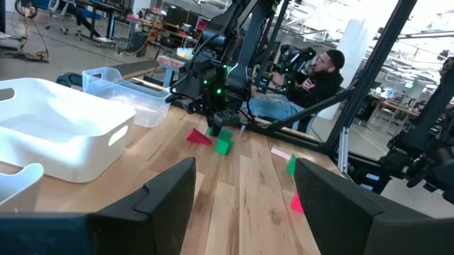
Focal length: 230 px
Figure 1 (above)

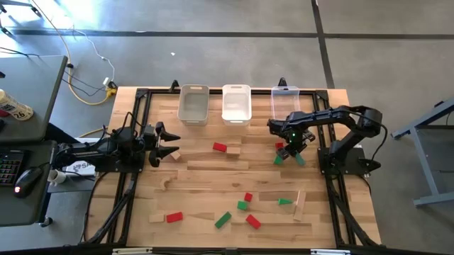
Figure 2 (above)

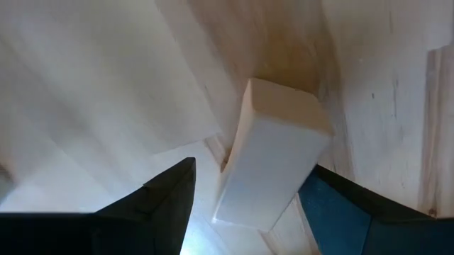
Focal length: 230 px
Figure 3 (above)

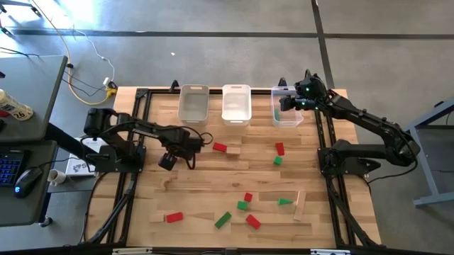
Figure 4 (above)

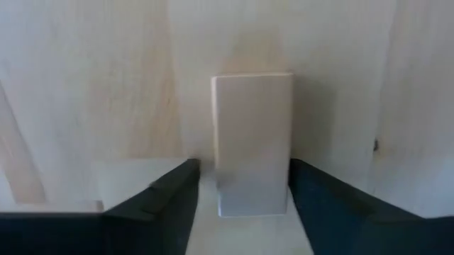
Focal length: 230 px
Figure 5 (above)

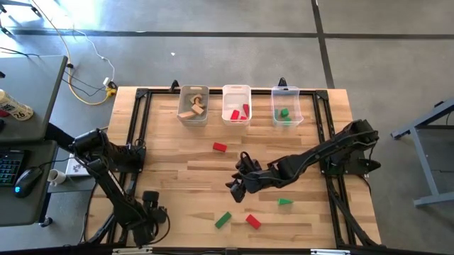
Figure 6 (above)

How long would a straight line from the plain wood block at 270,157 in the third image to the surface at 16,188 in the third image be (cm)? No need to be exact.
roughly 17cm
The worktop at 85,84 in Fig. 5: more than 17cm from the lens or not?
No.
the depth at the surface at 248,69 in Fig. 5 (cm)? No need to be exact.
Approximately 9cm.
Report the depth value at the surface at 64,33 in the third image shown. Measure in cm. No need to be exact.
About 9cm.
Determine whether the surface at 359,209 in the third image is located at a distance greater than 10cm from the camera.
No.
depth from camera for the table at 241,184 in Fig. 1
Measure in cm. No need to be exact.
I'd estimate 45cm.
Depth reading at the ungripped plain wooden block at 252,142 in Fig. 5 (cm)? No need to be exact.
I'd say 9cm.
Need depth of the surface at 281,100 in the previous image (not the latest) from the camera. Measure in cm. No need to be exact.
8cm from the camera.
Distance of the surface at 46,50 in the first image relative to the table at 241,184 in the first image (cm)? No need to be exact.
I'd say 439cm.
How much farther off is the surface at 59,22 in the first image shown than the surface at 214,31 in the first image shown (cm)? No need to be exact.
It's 371cm deeper.
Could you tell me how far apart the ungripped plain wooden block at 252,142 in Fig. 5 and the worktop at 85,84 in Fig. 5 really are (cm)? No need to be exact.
Roughly 7cm in a straight line.
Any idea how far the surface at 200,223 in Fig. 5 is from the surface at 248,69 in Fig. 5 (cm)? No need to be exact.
roughly 8cm
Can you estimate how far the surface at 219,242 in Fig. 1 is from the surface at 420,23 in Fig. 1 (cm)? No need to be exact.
I get 505cm.
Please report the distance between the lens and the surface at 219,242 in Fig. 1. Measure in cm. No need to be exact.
The surface at 219,242 in Fig. 1 sits about 31cm away.
